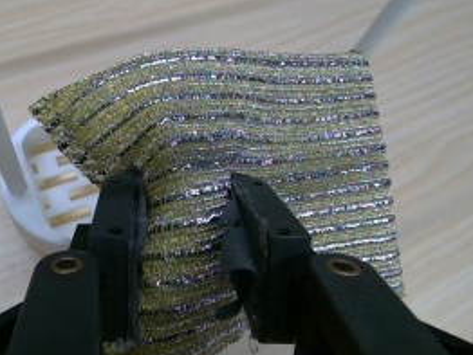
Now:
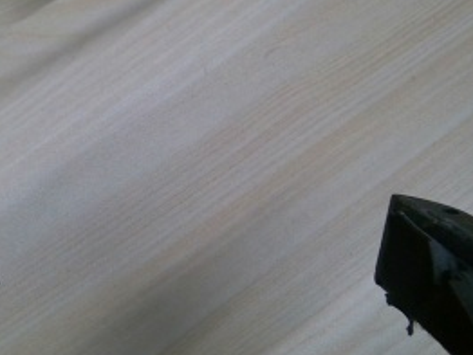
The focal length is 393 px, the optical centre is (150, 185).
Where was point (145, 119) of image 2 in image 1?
out of view
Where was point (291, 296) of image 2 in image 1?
out of view
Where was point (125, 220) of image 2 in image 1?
out of view
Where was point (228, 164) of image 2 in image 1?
out of view
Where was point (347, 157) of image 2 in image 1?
out of view
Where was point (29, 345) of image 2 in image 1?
out of view
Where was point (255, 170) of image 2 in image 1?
out of view
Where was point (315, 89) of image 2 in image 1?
out of view
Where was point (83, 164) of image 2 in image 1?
out of view
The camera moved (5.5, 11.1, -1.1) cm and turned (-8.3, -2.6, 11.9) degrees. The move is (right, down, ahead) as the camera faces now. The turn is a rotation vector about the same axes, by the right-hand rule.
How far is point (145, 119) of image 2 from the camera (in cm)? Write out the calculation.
In image 1: out of view, so can't triangulate
Depth ≈ 16.9 cm
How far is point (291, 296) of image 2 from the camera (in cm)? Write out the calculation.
In image 1: out of view, so can't triangulate
Depth ≈ 14.9 cm
